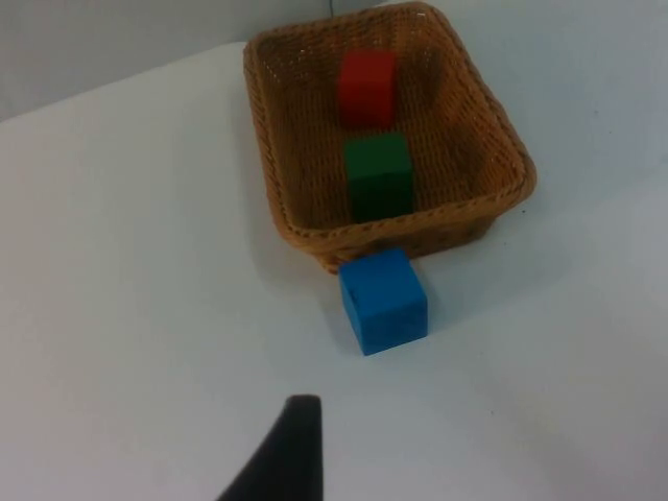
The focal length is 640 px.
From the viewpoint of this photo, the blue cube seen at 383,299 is 42.9 cm away.
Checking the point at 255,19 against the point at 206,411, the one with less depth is the point at 206,411.
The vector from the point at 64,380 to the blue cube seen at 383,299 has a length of 24.2 cm.
